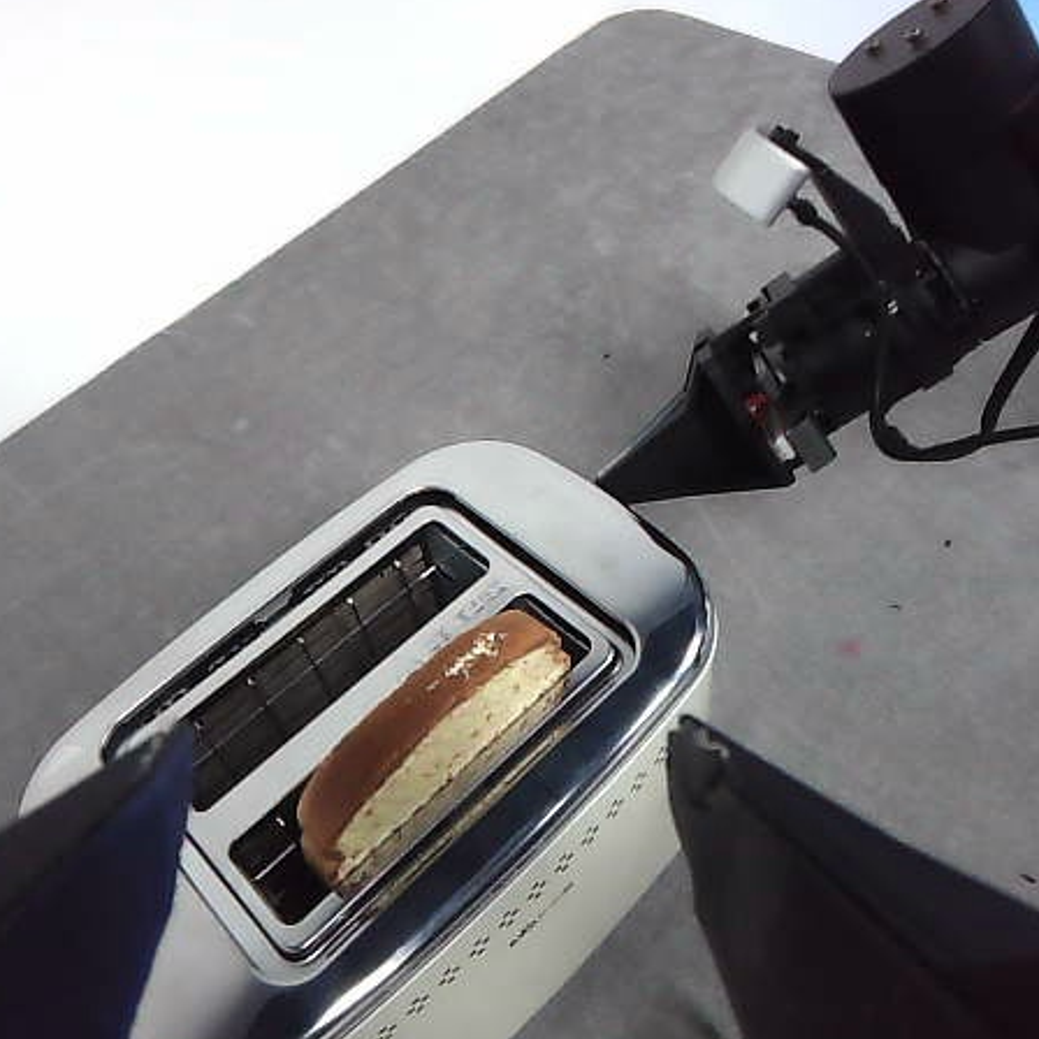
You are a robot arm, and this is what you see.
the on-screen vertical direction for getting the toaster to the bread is up
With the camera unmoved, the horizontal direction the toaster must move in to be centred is right.
